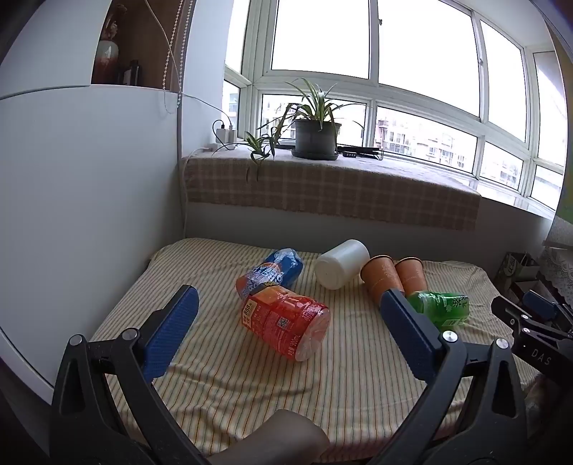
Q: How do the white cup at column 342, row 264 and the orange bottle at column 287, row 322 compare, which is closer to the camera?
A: The orange bottle.
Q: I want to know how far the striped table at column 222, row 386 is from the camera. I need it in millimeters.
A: Roughly 207 mm.
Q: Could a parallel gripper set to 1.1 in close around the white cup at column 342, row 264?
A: No.
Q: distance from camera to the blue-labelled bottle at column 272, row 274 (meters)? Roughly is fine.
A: Roughly 0.34 m.
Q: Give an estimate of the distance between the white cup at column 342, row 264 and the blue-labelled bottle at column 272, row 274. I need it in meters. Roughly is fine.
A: Roughly 0.12 m.
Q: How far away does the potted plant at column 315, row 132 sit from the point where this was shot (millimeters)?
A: Roughly 590 mm.
